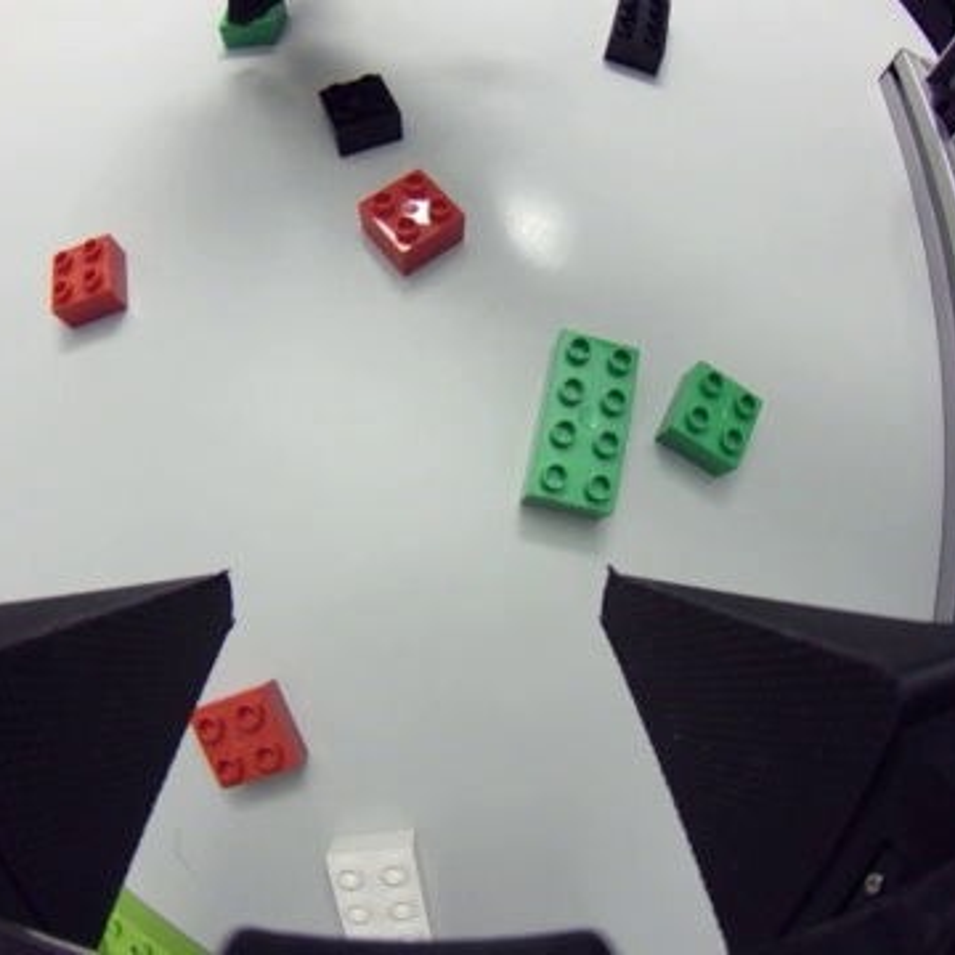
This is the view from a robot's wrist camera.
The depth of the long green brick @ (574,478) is 20.1 centimeters.
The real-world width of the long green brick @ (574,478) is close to 3.2 centimeters.
